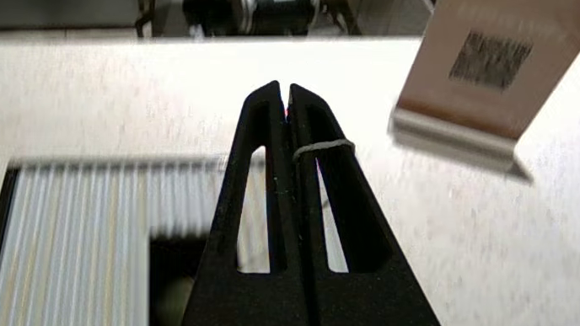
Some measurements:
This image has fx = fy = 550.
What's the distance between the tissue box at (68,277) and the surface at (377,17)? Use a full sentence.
The segment joining the tissue box at (68,277) and the surface at (377,17) has a length of 156.9 cm.
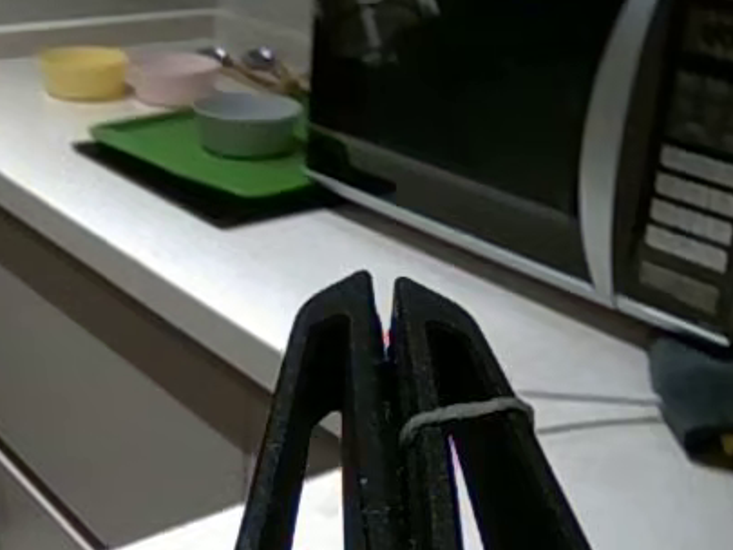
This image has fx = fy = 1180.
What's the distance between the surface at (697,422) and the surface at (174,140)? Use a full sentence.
The segment joining the surface at (697,422) and the surface at (174,140) has a length of 70.2 cm.
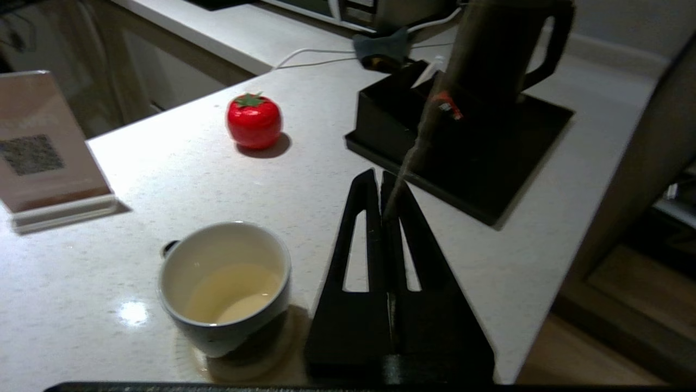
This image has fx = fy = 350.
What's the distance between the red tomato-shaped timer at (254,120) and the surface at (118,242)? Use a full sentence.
The segment joining the red tomato-shaped timer at (254,120) and the surface at (118,242) has a length of 21.6 cm.
